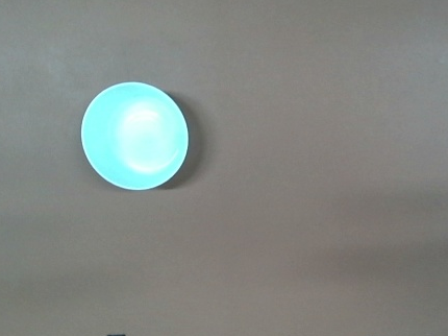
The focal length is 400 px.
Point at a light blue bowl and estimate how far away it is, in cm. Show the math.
Location: (133, 125)
Edge pixels: (81, 136), (188, 136)
Span in the image = 188 - 81 = 107 px
Physical span ~ 12.1 cm
Depth = focal length * physical span / span in the image = 400 * 12.1 / 107 = 45.2 cm
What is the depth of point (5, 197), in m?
0.502
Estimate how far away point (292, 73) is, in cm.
48.6
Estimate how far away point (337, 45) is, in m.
0.482
